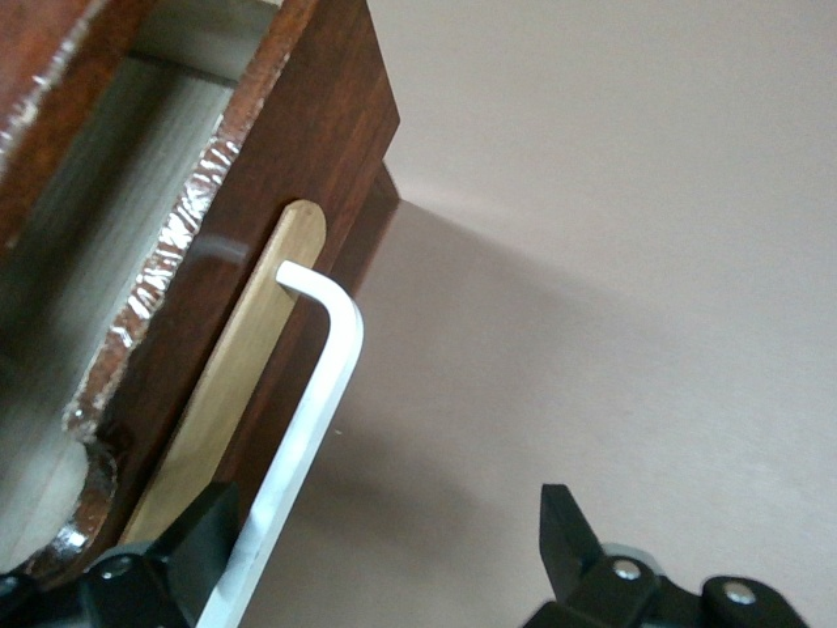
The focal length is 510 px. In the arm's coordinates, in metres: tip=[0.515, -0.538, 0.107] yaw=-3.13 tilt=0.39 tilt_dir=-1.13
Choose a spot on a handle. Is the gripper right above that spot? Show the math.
Handle: pixel (307, 432)
Spot straight below the gripper: (443, 488)
Gap right in the image ≈ -0.015 m
Gap up in the image ≈ 0.023 m
Image right, in the arm's axes = (cos(yaw), sin(yaw)) = (cos(-3.13), sin(-3.13)) = (-1.000, -0.012)
Image up, in the arm's axes = (-sin(yaw), cos(yaw)) = (0.012, -1.000)
Move = gap right · image right + gap up · image up = -0.015 · (-1.000, -0.012) + 0.023 · (0.012, -1.000) = (0.015, -0.023) m
Target = tip + move = (0.515, -0.538) + (0.015, -0.023) = (0.530, -0.561) m
Length of the move = √(0.015² + (-0.023)²) = 0.027 m
Lined up (within 0.02 m)? 0.027 ≥ 0.02, so no
